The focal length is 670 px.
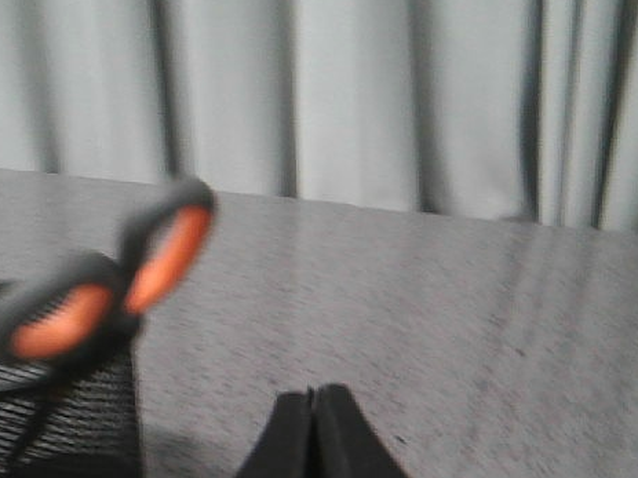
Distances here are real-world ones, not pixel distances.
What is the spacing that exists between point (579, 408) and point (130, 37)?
558mm

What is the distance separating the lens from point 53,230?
0.615m

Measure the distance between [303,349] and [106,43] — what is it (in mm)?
441

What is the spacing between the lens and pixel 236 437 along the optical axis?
343 mm

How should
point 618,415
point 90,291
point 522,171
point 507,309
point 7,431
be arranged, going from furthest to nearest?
point 522,171
point 507,309
point 618,415
point 7,431
point 90,291

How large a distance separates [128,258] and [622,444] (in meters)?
0.269

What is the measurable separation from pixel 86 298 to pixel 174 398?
19.9cm

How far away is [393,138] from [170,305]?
0.287 metres

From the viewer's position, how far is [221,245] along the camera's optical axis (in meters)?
0.583

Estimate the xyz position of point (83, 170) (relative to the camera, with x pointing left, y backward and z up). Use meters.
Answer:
(0.278, -0.800, 0.081)

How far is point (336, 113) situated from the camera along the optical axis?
658 mm

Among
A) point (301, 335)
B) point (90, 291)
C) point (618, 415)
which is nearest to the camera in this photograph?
point (90, 291)

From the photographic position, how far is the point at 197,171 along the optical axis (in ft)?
2.416

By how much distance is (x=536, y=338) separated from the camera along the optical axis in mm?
436

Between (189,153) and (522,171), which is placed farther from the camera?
(189,153)

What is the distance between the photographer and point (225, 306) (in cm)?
47.7

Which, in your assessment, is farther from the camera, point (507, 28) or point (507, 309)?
point (507, 28)

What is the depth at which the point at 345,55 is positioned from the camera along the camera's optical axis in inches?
24.90

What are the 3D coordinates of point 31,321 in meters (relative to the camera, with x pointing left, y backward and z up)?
(0.076, -0.179, -0.022)

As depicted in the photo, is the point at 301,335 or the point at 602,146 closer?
the point at 301,335

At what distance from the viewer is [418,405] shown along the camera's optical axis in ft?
1.209

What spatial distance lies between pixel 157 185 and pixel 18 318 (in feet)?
1.915

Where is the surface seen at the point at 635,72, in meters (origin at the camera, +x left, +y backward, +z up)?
(-0.273, -0.590, 0.143)
